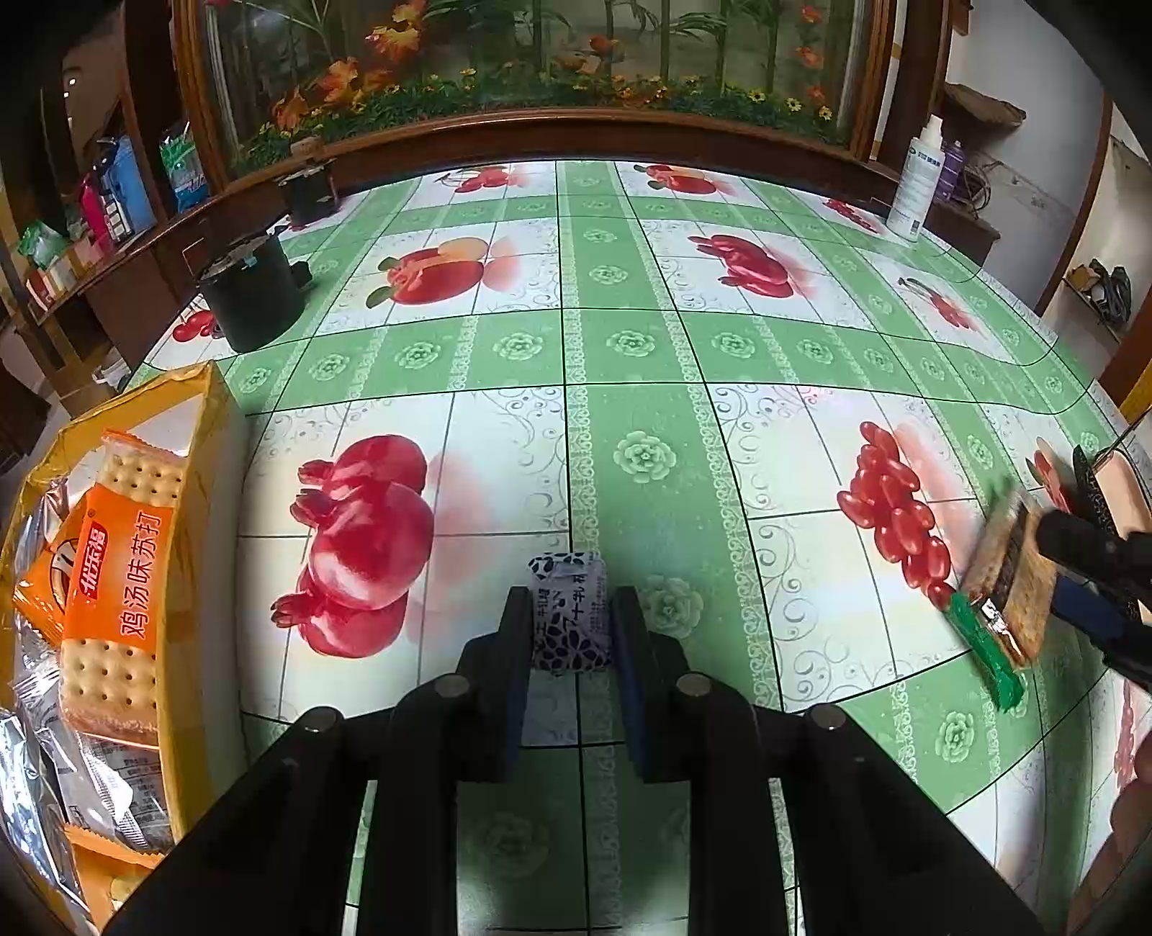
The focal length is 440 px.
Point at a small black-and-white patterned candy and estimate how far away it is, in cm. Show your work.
Position in the image: (567, 613)
Opposite edges: (567, 552), (572, 673)
Size in the image = sqrt((572 - 567)**2 + (673 - 552)**2) = 121 px
Real size ~ 3.5 cm
Depth = focal length * real size / size in the image = 440 * 3.5 / 121 = 12.7 cm
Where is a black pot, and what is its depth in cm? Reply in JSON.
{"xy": [253, 296], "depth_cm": 18.9}
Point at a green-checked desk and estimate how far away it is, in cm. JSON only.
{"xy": [649, 346], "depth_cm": 20.0}
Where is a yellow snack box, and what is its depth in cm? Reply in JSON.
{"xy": [209, 505], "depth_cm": 11.9}
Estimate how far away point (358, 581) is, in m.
0.134
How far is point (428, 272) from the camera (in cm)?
24.7
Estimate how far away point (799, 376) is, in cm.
19.1
